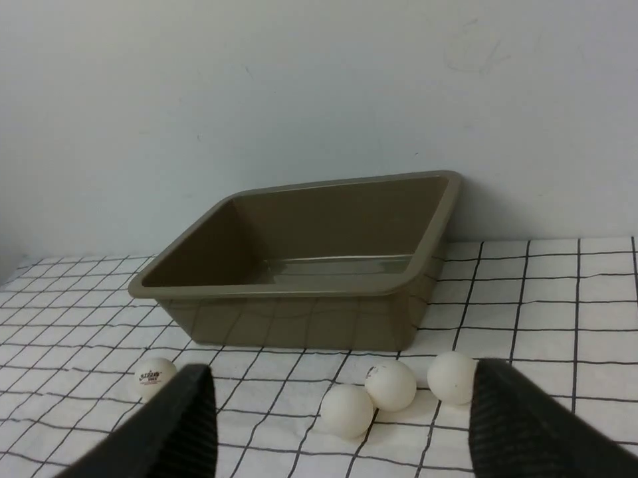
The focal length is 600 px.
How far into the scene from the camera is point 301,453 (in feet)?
1.501

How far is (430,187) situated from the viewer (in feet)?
2.074

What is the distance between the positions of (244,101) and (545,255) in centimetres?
36.9

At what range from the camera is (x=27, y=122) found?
84.9cm

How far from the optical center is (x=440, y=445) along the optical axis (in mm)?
427

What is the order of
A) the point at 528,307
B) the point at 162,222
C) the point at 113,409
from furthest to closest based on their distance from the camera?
the point at 162,222, the point at 113,409, the point at 528,307

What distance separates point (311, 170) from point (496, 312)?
278mm

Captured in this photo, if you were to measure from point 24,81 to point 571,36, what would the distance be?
0.673m

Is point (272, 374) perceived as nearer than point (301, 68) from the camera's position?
Yes

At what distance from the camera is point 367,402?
0.455 meters

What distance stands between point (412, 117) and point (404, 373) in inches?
11.15

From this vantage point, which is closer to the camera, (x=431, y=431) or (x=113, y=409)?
(x=431, y=431)

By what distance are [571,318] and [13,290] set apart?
807 mm

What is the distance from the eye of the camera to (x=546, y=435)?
0.085m

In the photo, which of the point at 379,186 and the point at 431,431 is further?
the point at 379,186

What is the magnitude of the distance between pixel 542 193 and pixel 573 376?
21.8 centimetres

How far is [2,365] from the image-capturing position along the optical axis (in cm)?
73.0

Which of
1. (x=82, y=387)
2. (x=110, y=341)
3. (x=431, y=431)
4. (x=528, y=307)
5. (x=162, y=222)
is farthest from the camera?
(x=162, y=222)

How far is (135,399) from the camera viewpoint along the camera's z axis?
57.8 centimetres

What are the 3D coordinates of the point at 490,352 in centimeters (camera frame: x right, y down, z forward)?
(14.3, 9.5, 50.1)

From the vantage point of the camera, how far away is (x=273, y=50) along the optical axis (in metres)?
0.645

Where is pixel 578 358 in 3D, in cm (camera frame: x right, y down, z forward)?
(20.1, 9.3, 46.7)

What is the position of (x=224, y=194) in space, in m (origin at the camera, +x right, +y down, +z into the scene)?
(-0.123, -0.057, 0.783)
